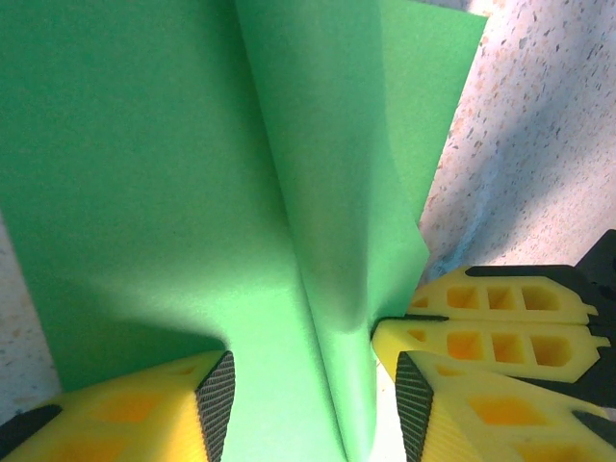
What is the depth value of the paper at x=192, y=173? 6 centimeters
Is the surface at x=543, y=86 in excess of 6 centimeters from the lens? yes
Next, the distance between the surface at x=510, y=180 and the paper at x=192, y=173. 14 centimeters
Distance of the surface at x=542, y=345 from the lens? 11 centimeters
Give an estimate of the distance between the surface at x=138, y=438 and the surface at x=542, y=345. 11 centimeters
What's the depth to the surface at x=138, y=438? 6 centimeters
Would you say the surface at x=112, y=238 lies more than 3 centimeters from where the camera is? yes
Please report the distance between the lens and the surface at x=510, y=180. 16 centimeters
